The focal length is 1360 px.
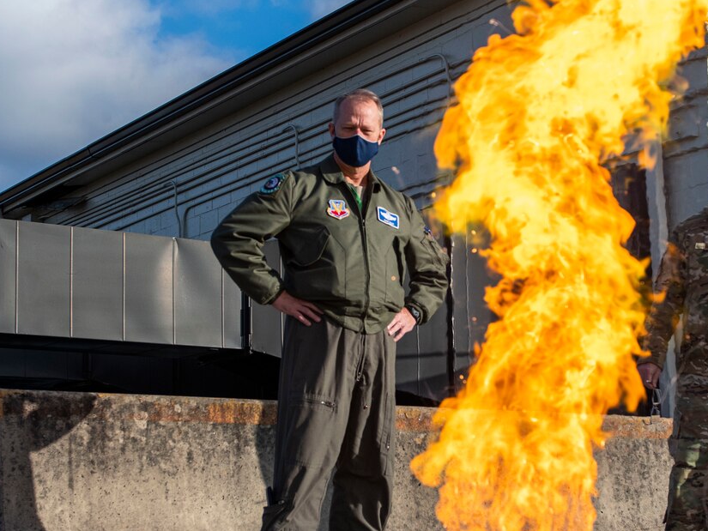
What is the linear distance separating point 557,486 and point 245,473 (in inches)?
72.0

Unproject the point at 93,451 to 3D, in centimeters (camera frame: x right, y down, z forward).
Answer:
(-128, 92, 681)

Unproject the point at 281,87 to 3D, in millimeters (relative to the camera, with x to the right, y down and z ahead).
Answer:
(-990, -2454, 18870)

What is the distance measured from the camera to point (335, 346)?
592 cm

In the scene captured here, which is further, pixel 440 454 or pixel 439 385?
pixel 439 385

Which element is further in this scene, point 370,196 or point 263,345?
point 263,345

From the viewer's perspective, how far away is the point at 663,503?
28.1 ft

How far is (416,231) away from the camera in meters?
6.40

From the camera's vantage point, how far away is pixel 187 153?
71.0 ft

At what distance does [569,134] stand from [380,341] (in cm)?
181

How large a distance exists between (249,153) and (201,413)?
12647 mm

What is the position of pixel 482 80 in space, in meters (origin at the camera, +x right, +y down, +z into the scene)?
(0.66, -0.94, 6.91)

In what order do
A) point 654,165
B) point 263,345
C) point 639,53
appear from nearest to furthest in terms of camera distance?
point 639,53 < point 654,165 < point 263,345

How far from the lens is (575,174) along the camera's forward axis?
23.0ft

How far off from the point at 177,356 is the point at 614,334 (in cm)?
952

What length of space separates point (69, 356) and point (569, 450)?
11.4 metres

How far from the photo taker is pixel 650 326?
706 cm

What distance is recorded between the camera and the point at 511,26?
1431cm

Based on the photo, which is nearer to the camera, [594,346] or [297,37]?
[594,346]

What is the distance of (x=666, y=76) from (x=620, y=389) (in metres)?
5.27

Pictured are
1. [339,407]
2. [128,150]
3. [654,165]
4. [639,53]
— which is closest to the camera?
[339,407]

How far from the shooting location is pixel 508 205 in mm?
6838

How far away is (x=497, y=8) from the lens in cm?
1445
